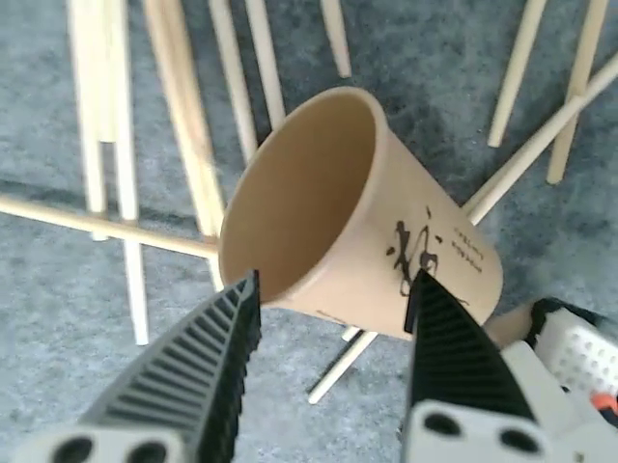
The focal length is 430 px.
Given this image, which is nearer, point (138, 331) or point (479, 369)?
point (479, 369)

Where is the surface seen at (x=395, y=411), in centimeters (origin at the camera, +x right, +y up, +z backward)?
(5.1, -10.4, -25.5)

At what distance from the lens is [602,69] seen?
0.560ft

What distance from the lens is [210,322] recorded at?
10.4 cm

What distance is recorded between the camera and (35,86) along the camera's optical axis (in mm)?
159

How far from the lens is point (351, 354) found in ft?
0.759

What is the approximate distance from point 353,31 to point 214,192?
0.082 metres

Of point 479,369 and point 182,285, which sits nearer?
point 479,369

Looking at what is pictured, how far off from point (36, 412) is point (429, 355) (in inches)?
9.11

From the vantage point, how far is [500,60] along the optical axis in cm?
16.7

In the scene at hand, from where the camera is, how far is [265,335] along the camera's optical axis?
220 mm

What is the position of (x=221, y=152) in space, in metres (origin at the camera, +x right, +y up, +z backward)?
(-0.034, 0.032, -0.175)

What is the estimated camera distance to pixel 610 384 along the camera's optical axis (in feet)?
0.757

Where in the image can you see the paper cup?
(347, 203)

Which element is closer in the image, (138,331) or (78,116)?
(78,116)

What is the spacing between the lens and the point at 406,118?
0.174m

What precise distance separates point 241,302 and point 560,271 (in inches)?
6.92
